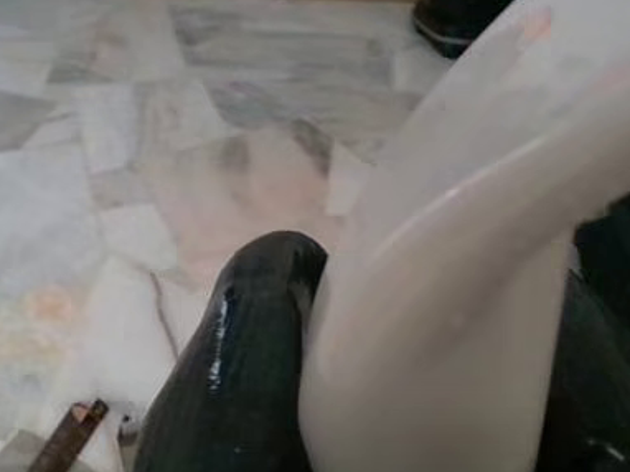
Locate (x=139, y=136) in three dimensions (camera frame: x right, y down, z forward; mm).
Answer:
(-351, -199, 1318)

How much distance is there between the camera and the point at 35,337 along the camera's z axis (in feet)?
3.027

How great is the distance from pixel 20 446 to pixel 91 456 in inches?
3.49

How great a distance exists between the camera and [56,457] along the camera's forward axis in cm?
77.8

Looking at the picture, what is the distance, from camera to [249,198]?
120.0 centimetres

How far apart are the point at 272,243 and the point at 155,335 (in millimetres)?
888

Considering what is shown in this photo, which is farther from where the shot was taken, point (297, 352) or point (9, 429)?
point (9, 429)

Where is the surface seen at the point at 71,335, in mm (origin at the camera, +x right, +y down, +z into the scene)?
(-345, 141, 931)

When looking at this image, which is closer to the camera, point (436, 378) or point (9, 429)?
point (436, 378)

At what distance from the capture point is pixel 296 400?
0.197 ft

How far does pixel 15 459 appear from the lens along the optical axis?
788 mm

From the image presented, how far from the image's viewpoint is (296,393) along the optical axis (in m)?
0.061

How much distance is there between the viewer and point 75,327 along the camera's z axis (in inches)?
37.15

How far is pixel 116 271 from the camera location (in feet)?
3.380

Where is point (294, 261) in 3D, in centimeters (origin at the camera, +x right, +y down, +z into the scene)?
(-0.2, 0.3, 7.6)

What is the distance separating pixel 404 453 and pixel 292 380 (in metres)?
0.012

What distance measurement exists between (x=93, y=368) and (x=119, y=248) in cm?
24.0

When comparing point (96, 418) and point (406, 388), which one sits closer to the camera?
point (406, 388)

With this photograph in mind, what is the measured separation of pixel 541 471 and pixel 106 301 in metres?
0.986

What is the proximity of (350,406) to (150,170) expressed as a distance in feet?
4.032

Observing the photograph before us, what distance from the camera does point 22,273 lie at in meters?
1.010
